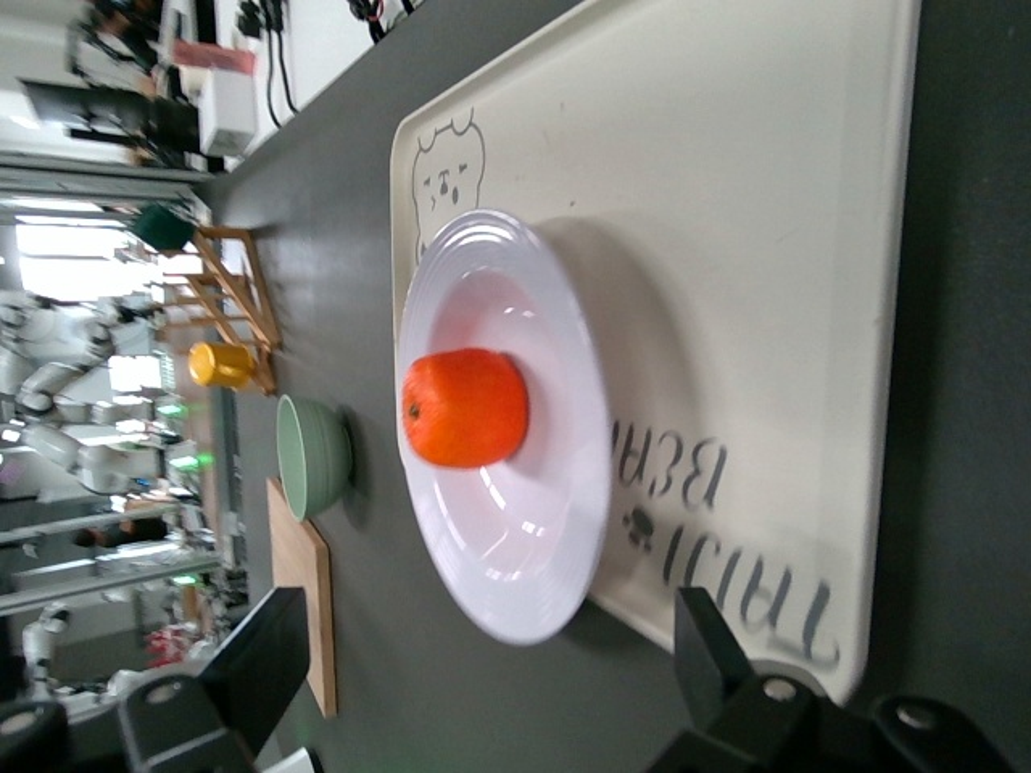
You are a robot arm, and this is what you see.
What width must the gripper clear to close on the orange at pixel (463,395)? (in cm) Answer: About 6.7 cm.
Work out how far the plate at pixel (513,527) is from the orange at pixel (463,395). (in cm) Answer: About 8.6 cm.
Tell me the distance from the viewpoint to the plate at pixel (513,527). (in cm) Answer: About 35.3 cm.
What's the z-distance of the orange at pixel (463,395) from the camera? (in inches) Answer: About 12.6 in.
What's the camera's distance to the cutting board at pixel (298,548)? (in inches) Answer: About 33.7 in.
